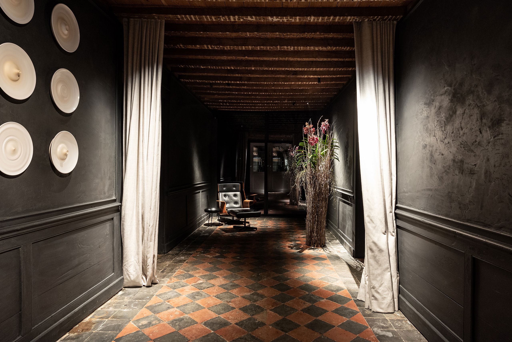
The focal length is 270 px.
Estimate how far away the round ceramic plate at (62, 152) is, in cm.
220.9
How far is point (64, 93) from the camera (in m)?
2.217
